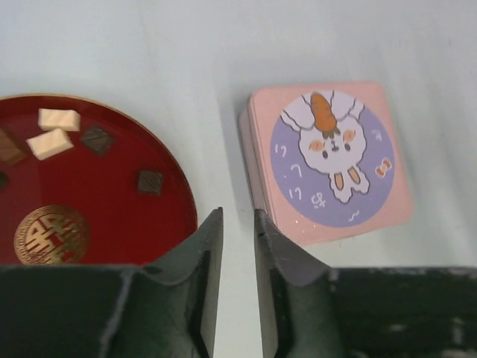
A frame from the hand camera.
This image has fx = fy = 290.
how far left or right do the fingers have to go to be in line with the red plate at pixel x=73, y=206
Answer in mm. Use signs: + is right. -178
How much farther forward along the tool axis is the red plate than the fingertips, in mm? 96
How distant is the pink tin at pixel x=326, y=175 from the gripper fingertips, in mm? 204
